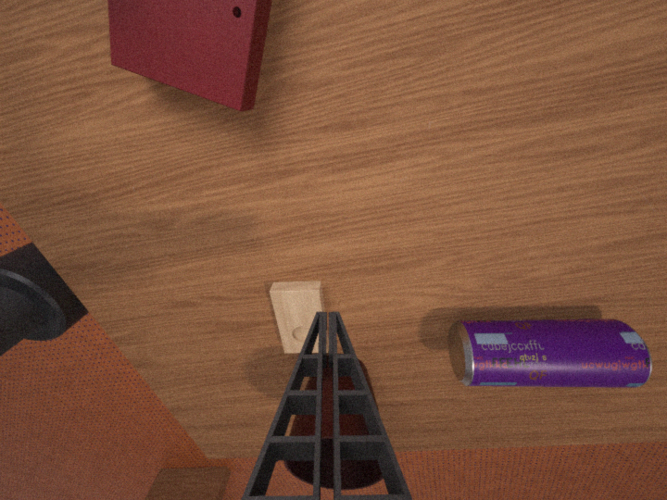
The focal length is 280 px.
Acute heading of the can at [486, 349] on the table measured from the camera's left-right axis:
5 degrees
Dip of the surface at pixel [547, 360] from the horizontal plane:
35 degrees
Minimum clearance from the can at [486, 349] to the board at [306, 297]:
11 centimeters
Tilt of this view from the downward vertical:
29 degrees
